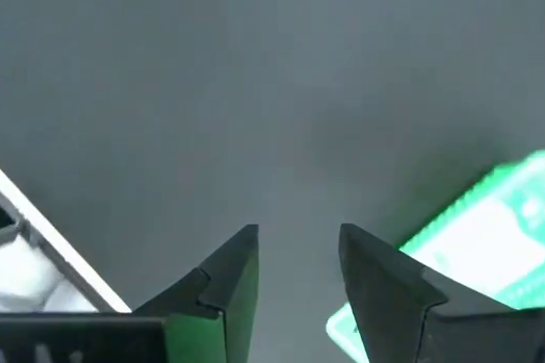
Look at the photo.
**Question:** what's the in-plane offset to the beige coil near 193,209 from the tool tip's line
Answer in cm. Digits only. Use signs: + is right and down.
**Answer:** beige coil not visible

